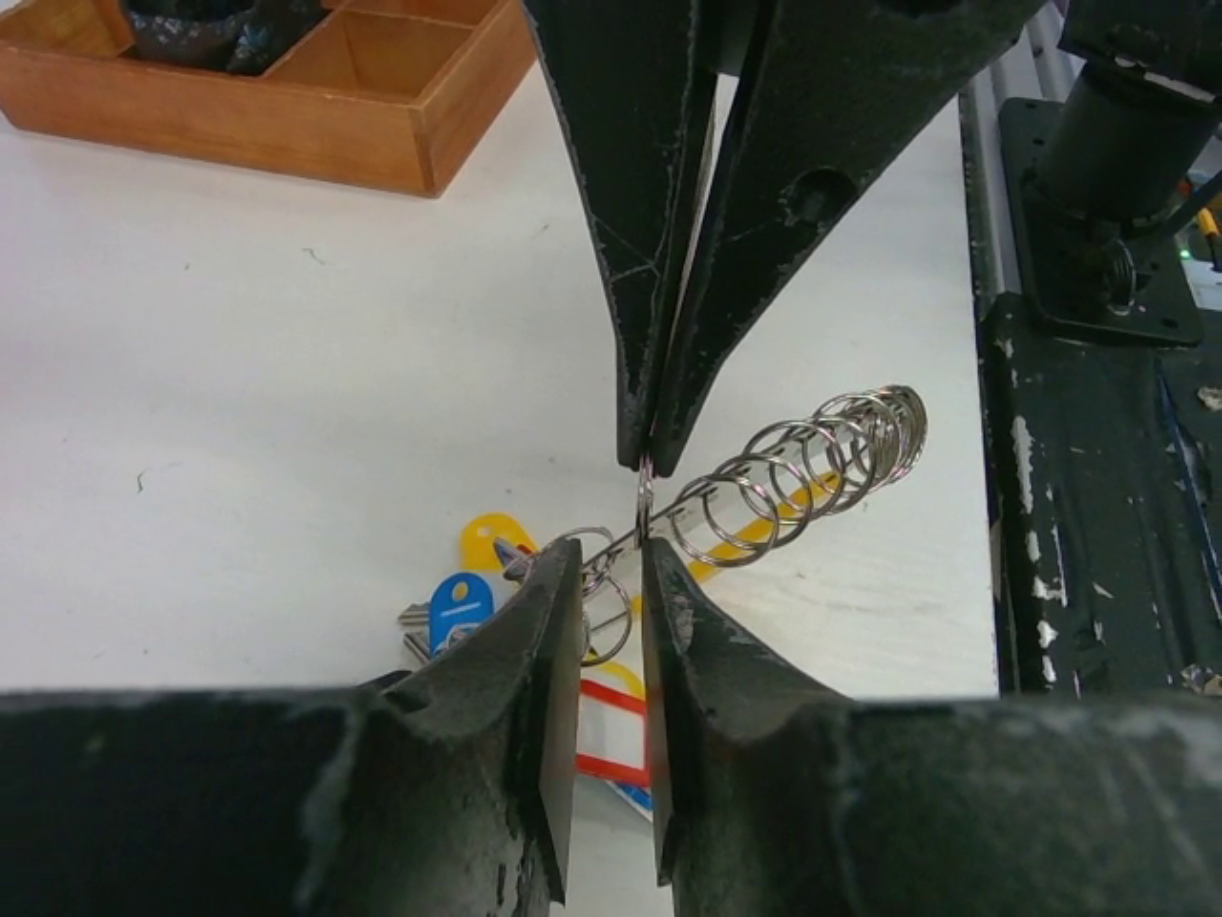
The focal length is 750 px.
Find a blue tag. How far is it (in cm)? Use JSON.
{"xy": [461, 606], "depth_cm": 23.0}
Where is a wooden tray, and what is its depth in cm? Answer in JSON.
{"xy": [384, 100], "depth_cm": 34.7}
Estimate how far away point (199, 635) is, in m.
0.238
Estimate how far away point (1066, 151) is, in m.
0.344
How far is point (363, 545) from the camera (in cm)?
25.8
